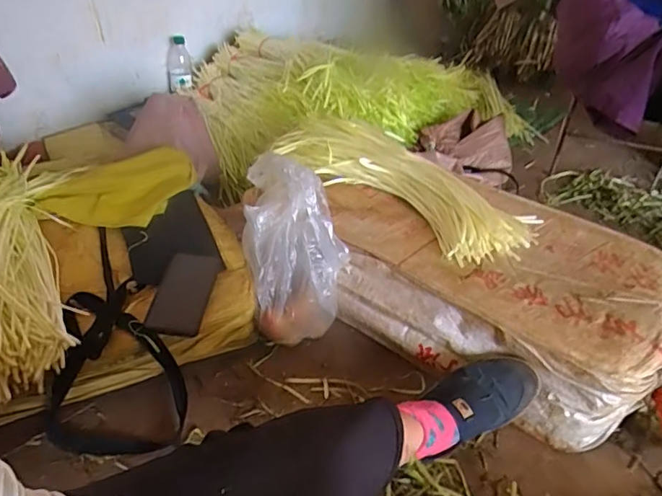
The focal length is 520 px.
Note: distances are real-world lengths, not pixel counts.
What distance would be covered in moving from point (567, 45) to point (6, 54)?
1.399 metres

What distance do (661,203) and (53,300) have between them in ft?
4.075

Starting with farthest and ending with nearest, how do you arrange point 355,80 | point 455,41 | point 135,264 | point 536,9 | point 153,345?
point 455,41 > point 536,9 > point 355,80 > point 135,264 > point 153,345

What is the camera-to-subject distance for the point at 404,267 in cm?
78.1

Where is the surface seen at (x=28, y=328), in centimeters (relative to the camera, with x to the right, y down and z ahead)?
(-39.4, 10.5, 65.1)

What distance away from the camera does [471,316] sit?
0.749 m

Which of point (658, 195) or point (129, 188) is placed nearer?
point (129, 188)

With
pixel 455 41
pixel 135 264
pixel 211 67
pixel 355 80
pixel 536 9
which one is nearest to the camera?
pixel 135 264

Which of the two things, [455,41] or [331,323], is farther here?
[455,41]

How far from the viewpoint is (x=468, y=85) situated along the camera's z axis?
149.0 centimetres

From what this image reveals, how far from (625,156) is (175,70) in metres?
1.200

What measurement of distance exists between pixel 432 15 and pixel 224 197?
1082 mm

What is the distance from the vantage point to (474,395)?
70.1 cm

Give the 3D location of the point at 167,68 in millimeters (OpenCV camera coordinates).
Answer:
(-459, -507, 1436)

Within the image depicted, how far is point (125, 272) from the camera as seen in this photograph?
799 mm

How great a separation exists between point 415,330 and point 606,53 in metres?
0.690

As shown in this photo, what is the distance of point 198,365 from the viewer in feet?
2.633

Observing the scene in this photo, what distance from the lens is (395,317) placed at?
2.650 feet

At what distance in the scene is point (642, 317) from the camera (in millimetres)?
718

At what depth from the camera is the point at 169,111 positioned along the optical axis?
98.1 centimetres

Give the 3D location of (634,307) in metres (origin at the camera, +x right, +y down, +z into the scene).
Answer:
(0.406, 0.080, 0.737)

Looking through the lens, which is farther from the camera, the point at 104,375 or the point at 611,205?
the point at 611,205

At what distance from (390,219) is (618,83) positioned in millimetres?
536
